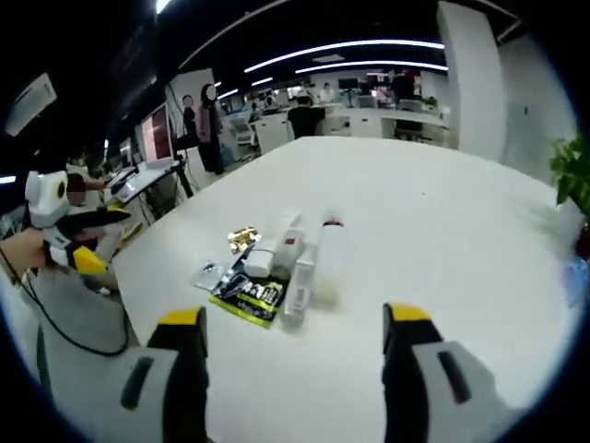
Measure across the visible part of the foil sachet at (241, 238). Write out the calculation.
Physical size ≈ 6.2 cm
Edges: (230, 245), (257, 231)
Size in pixels = √((257 - 230)² + (245 - 231)²) = 30 px
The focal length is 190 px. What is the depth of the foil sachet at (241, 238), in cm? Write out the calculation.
Distance from the camera = focal length · physical size / size in pixels = 190 · 6.2 / 30 = 39.3 cm
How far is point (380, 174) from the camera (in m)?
0.52
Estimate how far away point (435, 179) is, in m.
0.45
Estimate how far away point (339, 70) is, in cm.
402.8
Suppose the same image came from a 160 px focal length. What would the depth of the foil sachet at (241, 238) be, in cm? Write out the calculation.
Distance from the camera = focal length · physical size / size in pixels = 160 · 6.2 / 30 = 33.1 cm
